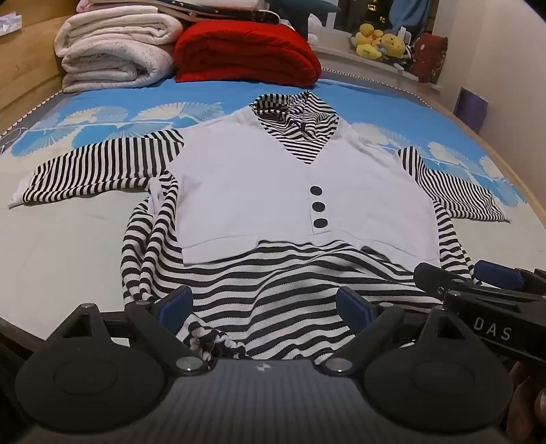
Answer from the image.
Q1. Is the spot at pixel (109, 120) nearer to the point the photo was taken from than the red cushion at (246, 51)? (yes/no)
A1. yes

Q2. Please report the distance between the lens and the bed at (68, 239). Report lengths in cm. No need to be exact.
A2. Estimated at 29 centimeters.

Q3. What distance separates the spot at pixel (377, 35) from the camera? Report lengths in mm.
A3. Somewhere near 1157 millimeters.

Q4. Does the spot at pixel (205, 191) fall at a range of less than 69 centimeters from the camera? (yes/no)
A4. yes

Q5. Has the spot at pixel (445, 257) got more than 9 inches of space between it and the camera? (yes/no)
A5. yes

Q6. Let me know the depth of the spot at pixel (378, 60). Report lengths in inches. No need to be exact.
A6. It's roughly 47 inches from the lens.

